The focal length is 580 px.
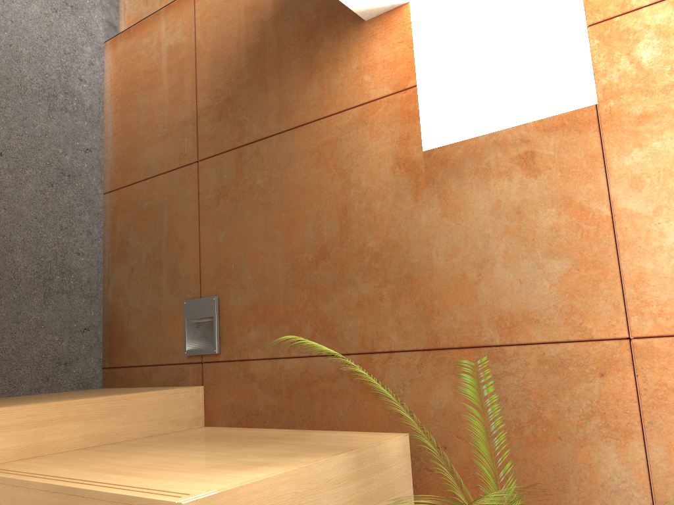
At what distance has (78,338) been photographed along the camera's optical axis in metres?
3.06

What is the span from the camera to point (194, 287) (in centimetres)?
278

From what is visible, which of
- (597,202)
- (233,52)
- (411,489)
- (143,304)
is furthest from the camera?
(143,304)

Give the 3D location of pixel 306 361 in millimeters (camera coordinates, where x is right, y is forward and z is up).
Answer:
(-123, 2345, -438)

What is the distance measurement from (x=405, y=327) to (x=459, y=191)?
522mm

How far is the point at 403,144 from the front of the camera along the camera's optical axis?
2183 mm

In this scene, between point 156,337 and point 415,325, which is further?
point 156,337

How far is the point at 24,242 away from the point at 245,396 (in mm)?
1396

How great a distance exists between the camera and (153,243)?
2999mm

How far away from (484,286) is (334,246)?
64cm

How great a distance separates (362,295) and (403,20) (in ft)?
3.51

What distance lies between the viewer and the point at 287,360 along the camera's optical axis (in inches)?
94.6

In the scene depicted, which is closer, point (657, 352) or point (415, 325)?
point (657, 352)

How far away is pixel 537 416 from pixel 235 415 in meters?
1.31

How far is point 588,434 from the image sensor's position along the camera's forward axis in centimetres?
171

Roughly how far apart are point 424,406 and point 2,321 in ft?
6.68

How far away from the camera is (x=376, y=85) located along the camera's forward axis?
228 cm

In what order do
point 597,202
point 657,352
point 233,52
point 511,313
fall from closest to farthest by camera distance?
point 657,352 < point 597,202 < point 511,313 < point 233,52

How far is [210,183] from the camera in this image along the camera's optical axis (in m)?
2.79

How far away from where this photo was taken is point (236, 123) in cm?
273

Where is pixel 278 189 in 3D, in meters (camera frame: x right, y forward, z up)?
(-0.25, 2.53, 0.27)

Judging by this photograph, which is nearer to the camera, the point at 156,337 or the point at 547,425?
the point at 547,425

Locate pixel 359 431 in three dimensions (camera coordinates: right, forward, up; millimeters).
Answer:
(84, 2166, -666)
